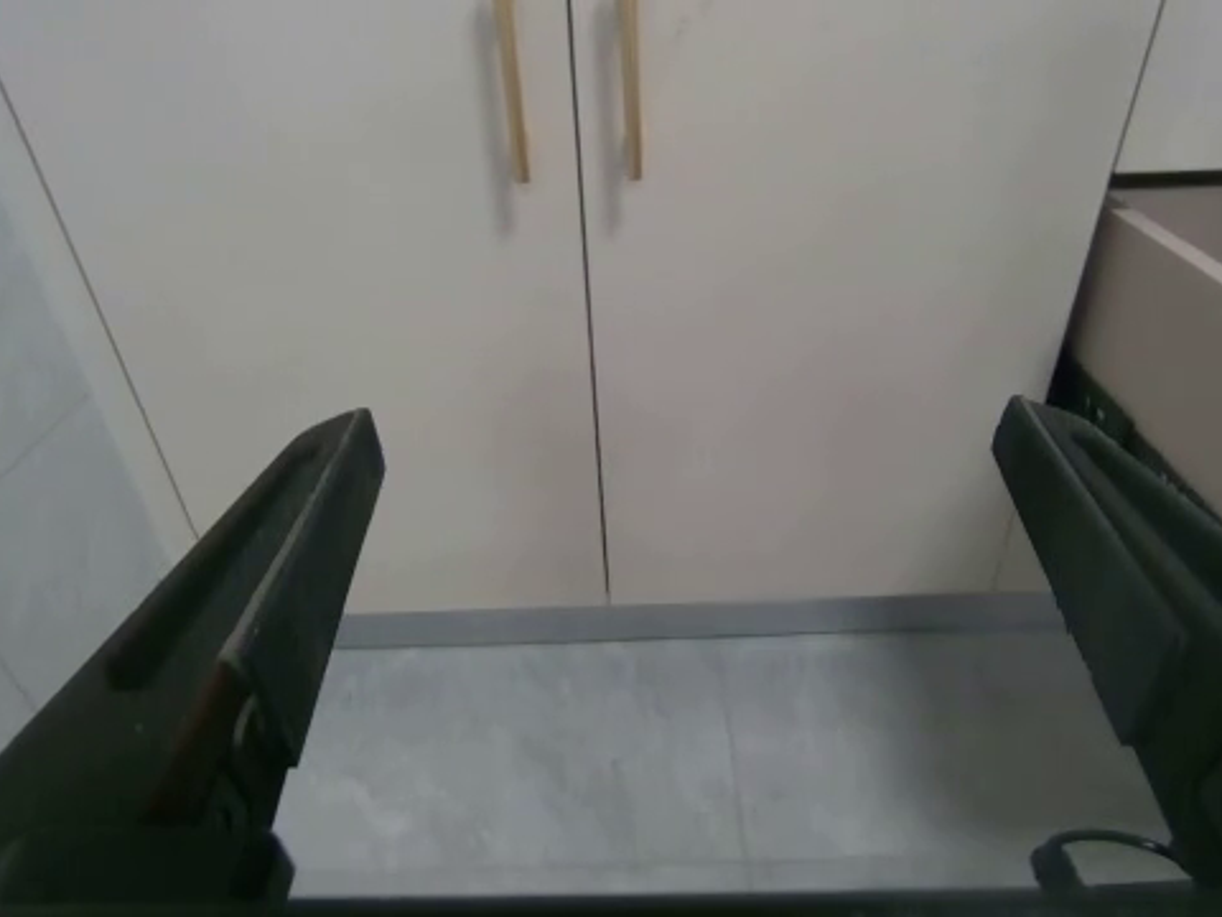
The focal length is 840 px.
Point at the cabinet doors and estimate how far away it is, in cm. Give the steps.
Location: (571, 255)
Opposite edges: (100, 314), (583, 282)
Apparent size = √((583 − 100)² + (314 − 282)²) = 484 px
True size ≈ 40.1 cm
Depth = focal length × true size / apparent size = 840 × 40.1 / 484 = 69.6 cm
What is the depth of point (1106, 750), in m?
0.92
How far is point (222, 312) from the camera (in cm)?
69.7
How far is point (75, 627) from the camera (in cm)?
70.0
